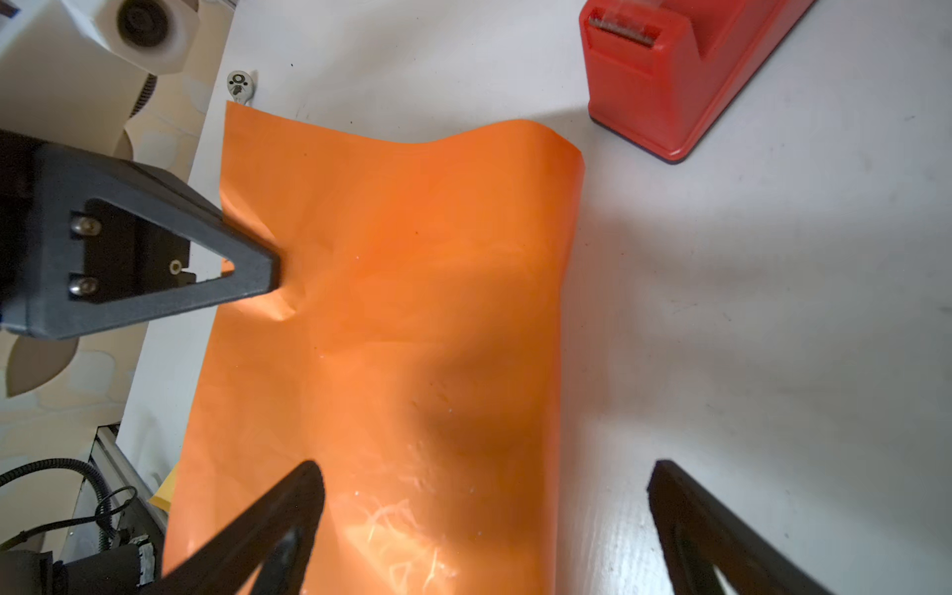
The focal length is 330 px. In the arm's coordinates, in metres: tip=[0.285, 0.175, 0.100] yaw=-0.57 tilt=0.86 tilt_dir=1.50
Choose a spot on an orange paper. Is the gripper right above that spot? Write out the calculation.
Orange paper: pixel (385, 370)
Going straight down, the gripper lands at: (569, 434)
Gap right in the image ≈ -0.046 m
Gap up in the image ≈ 0.029 m
Image right, in the arm's axes = (cos(yaw), sin(yaw)) = (cos(-0.57), sin(-0.57)) = (0.842, -0.540)
Image up, in the arm's axes = (-sin(yaw), cos(yaw)) = (0.540, 0.842)
Move = gap right × image right + gap up × image up = -0.046 × (0.842, -0.540) + 0.029 × (0.540, 0.842) = (-0.023, 0.049) m
New position = tip + move = (0.285, 0.175) + (-0.023, 0.049) = (0.262, 0.224) m
Length of the move = √((-0.023)² + 0.049²) = 0.054 m
Lined up (within 0.02 m)? 0.054 ≥ 0.02, so no
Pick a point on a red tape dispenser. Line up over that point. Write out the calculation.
Red tape dispenser: pixel (672, 54)
Going straight down, the gripper lands at: (569, 434)
Gap right in the image ≈ 0.065 m
Gap up in the image ≈ 0.131 m
Image right, in the arm's axes = (cos(yaw), sin(yaw)) = (cos(-0.57), sin(-0.57)) = (0.842, -0.540)
Image up, in the arm's axes = (-sin(yaw), cos(yaw)) = (0.540, 0.842)
Move = gap right × image right + gap up × image up = 0.065 × (0.842, -0.540) + 0.131 × (0.540, 0.842) = (0.125, 0.075) m
New position = tip + move = (0.285, 0.175) + (0.125, 0.075) = (0.410, 0.250) m
Length of the move = √(0.125² + 0.075²) = 0.146 m
Lined up already (within 0.02 m)? 0.146 ≥ 0.02, so no
